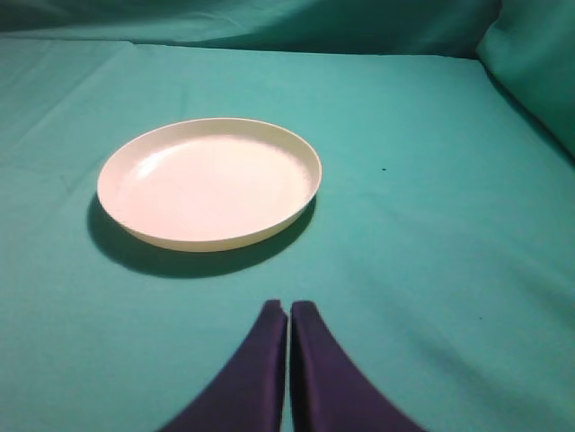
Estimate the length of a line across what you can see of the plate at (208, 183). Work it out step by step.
Physical span: about 17.4 cm
Edge pixels: (97, 185), (319, 185)
Span in pixels = 319 - 97 = 222 px
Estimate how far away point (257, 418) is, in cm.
6.6
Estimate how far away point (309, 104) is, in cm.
51.9
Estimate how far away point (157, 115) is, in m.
0.492
